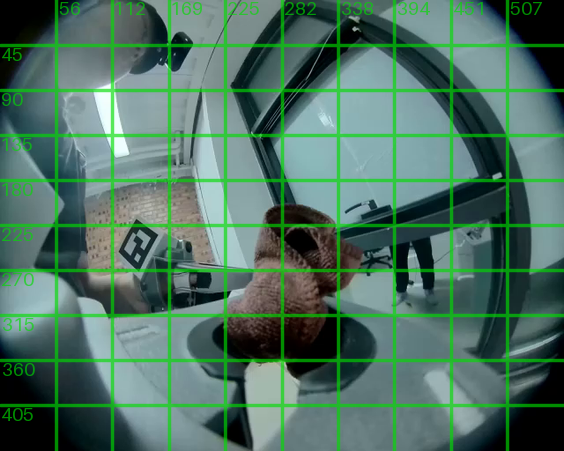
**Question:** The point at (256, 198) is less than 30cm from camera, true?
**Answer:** no

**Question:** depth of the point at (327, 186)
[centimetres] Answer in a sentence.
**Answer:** I'd say 58.8cm.

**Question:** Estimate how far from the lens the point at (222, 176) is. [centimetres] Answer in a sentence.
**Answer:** It's 65.5cm away.

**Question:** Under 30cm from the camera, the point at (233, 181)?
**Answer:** no

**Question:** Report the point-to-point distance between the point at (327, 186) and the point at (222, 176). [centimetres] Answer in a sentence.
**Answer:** My estimate is 54.1cm.

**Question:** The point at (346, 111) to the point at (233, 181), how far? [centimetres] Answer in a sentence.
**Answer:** They're about 64.2cm apart.

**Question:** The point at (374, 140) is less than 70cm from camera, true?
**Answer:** yes

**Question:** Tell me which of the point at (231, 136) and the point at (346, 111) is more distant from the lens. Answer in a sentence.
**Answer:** That would be the point at (231, 136).

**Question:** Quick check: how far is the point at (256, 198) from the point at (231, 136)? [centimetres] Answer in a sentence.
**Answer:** It's about 45.4cm.

